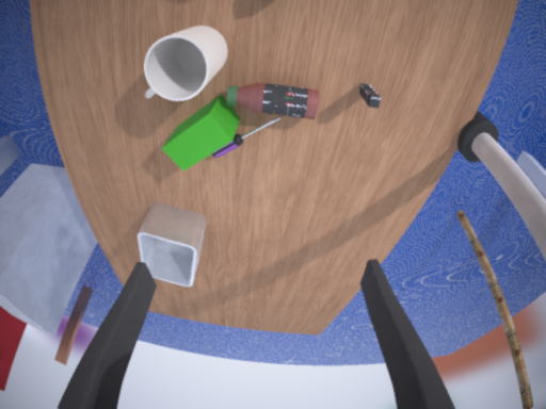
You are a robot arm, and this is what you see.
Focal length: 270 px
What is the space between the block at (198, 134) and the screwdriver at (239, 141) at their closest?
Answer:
~1.3 cm
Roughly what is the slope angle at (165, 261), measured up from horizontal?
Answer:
~90 deg
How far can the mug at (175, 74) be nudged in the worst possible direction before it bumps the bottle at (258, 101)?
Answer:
~2.6 cm
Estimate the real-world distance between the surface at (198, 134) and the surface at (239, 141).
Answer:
~8.2 cm
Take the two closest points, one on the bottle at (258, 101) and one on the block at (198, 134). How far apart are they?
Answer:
~0.7 cm
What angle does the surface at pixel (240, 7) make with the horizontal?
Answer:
~0 deg
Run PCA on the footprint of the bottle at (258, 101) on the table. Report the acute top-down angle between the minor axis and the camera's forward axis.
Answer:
~6 deg
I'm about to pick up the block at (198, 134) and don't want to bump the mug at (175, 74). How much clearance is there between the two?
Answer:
~3.4 cm
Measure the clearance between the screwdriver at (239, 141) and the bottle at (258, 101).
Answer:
~1.1 cm
